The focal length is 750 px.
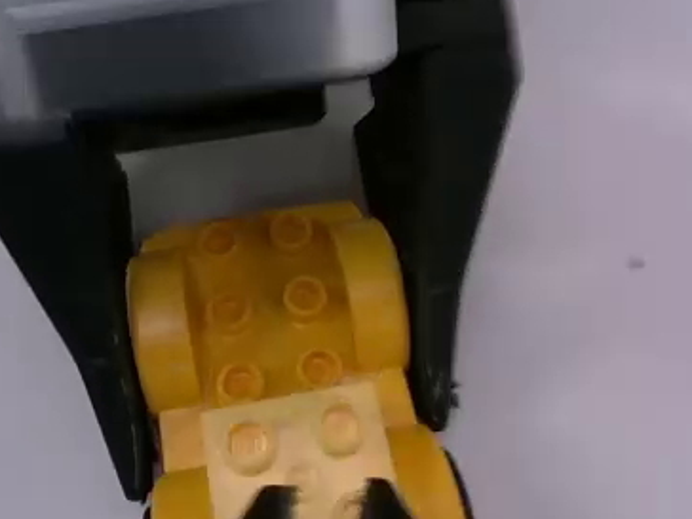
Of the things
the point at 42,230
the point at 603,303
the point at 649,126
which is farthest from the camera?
the point at 649,126

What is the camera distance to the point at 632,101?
0.680 feet

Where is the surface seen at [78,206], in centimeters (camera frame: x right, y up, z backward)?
(-4.5, 0.9, -12.5)

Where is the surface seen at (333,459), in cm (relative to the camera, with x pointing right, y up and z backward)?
(-0.2, -3.4, -12.6)

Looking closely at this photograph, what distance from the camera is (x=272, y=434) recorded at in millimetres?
127

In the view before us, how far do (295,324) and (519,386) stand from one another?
0.056 m

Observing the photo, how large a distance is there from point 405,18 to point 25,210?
2.82 inches

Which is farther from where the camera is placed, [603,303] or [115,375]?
[603,303]

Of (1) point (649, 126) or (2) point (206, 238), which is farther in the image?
(1) point (649, 126)

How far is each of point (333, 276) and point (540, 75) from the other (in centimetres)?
9.7

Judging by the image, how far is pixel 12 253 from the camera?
12.6 centimetres

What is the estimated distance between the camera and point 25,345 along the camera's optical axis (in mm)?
175

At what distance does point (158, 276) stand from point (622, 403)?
4.18 inches

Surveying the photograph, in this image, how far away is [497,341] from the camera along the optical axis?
17.6 cm

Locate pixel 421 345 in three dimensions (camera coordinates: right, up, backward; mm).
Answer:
(15, -17, -152)

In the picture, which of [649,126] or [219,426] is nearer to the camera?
[219,426]

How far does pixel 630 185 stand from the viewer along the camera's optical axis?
0.195m

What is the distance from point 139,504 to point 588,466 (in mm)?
97

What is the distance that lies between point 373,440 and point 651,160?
0.119 m

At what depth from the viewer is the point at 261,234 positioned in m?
0.160

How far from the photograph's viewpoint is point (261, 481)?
0.125 m

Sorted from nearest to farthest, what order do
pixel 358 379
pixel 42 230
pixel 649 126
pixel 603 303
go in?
pixel 42 230 < pixel 358 379 < pixel 603 303 < pixel 649 126

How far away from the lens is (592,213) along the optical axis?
0.192 m
